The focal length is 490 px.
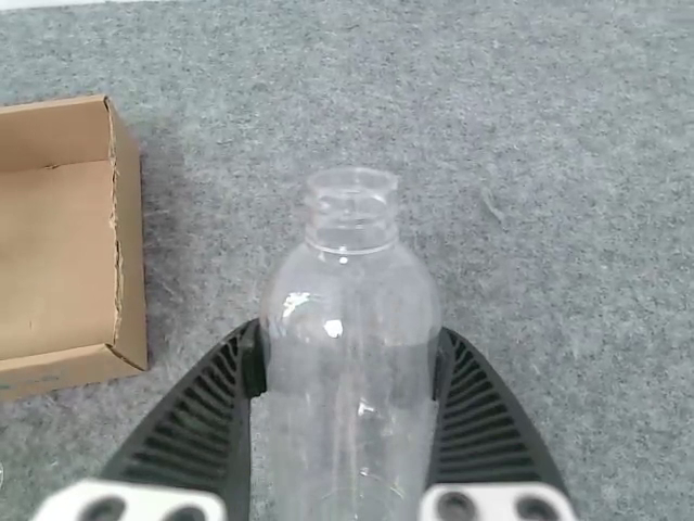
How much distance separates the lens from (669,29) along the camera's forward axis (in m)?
0.380

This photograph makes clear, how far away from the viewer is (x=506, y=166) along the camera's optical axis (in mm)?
325

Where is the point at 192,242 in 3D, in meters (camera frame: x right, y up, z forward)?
(-0.092, 0.009, 0.304)

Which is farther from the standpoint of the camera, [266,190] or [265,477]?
[266,190]

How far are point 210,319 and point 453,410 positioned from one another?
20.8 centimetres

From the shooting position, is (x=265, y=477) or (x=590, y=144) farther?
(x=590, y=144)

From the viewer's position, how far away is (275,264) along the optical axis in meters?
0.296

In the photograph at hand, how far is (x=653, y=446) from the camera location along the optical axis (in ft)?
0.833

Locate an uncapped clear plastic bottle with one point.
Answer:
(348, 294)

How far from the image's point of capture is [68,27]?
378 millimetres

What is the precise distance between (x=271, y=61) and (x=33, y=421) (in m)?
0.277

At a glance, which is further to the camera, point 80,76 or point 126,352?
point 80,76

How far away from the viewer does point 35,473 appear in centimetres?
25.2

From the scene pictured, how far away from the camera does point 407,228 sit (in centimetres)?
30.6

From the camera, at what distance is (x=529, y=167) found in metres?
0.325

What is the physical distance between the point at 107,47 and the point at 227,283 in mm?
218

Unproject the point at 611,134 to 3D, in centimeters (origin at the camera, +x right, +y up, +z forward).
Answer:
(18.3, 8.4, 33.8)

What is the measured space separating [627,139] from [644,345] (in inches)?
5.70
